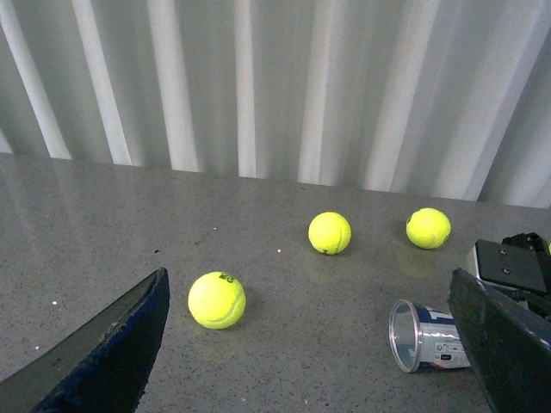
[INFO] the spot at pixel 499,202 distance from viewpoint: 29in
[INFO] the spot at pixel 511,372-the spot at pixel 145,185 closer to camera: the spot at pixel 511,372
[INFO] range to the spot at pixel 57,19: 26in
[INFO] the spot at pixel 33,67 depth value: 27in
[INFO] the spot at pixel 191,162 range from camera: 30in
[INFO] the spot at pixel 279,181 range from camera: 31in
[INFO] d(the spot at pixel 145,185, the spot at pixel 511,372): 29in
